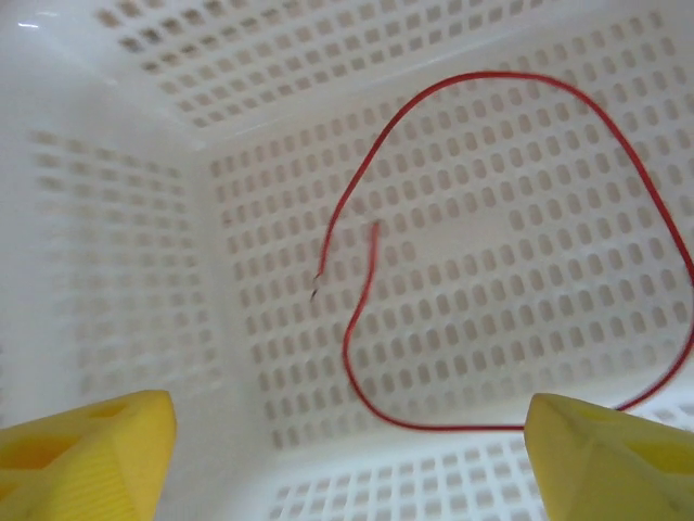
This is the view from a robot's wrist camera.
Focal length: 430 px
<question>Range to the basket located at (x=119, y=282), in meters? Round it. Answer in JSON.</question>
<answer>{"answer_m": 0.19}</answer>
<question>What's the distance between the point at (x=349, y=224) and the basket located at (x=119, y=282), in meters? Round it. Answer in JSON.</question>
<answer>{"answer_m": 0.12}</answer>
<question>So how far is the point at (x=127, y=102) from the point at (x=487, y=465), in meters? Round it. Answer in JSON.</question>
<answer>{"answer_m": 0.24}</answer>
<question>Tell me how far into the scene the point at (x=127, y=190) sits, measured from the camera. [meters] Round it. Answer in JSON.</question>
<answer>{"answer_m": 0.20}</answer>
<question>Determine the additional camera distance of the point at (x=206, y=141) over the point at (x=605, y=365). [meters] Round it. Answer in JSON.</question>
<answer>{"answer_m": 0.05}</answer>
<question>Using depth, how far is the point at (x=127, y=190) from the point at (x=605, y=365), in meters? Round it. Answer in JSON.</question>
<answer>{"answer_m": 0.24}</answer>
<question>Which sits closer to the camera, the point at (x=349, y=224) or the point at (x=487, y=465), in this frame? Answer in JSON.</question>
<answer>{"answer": "point at (x=487, y=465)"}</answer>
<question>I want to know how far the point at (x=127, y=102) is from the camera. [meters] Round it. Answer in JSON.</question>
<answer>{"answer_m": 0.20}</answer>
